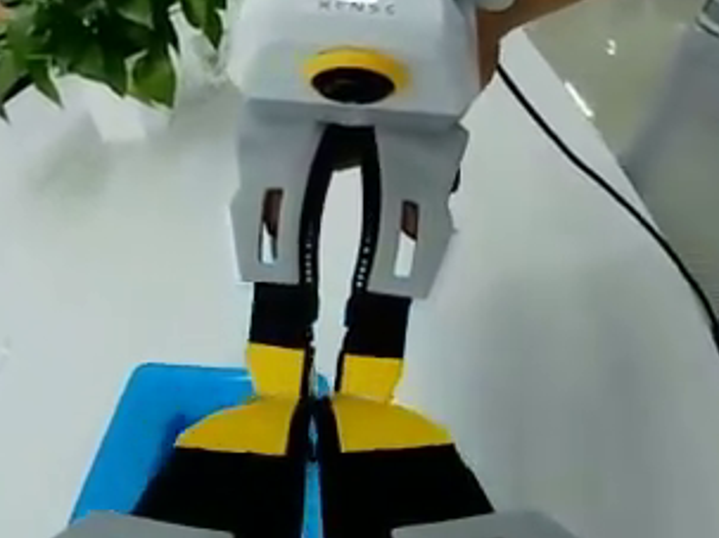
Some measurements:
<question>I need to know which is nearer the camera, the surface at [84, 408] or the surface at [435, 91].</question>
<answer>the surface at [435, 91]</answer>
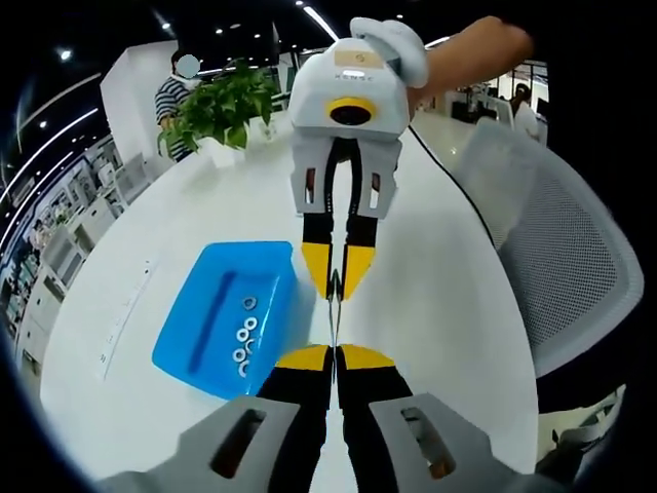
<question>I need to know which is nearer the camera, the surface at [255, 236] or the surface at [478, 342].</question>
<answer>the surface at [478, 342]</answer>
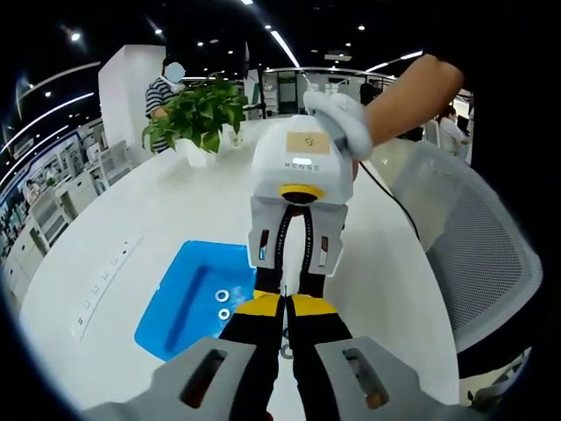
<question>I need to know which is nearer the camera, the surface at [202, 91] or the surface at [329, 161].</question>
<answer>the surface at [329, 161]</answer>
